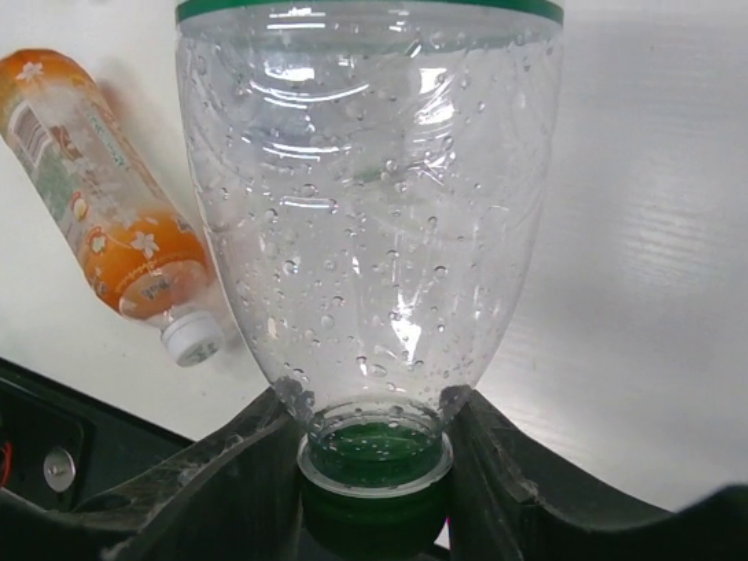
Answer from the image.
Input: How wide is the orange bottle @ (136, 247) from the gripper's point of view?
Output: 0.057 metres
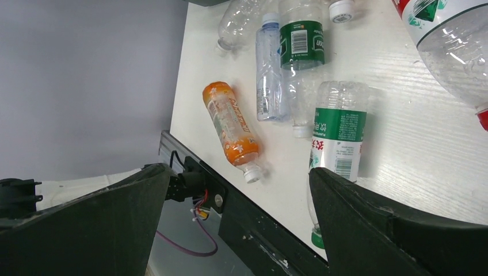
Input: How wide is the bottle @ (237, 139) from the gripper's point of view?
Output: 0.057 metres
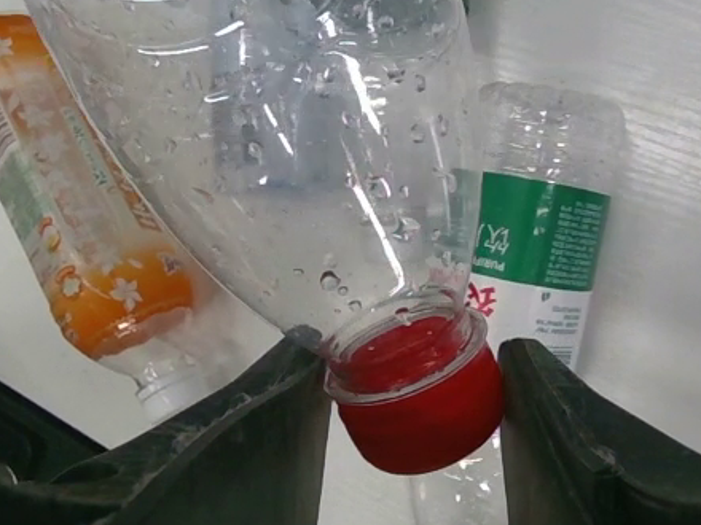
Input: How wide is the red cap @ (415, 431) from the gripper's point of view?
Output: 0.030 metres
